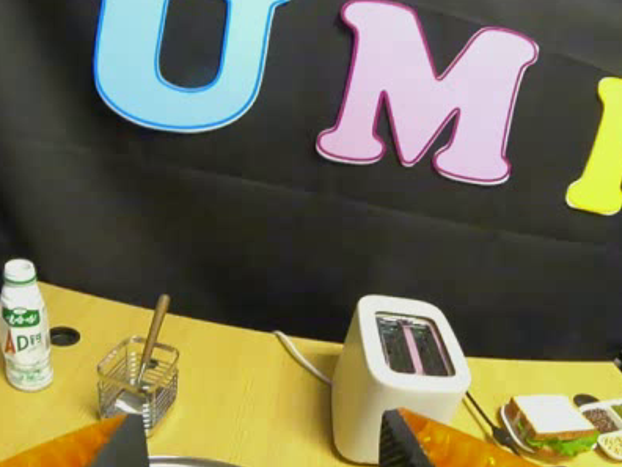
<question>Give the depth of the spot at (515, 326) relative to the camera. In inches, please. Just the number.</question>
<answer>38.6</answer>
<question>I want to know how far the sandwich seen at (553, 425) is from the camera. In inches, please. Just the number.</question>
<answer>23.5</answer>
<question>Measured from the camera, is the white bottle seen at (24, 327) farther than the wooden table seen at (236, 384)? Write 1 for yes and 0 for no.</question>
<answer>0</answer>
